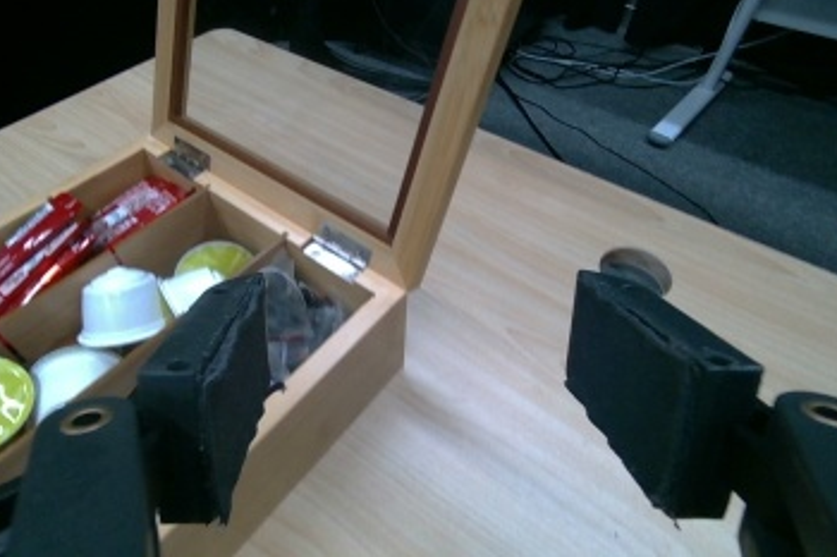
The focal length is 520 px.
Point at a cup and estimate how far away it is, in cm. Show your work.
Position in the image: (123, 311)
Endpoints: (121, 266), (121, 345)
Span in pixels = 345 - 266 = 79 px
Physical span ≈ 4.4 cm
Distance = focal length × physical span / span in pixels = 520 × 4.4 / 79 = 29.0 cm
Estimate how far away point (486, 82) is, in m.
0.22
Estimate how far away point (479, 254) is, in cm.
38.6
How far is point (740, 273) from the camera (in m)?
0.37
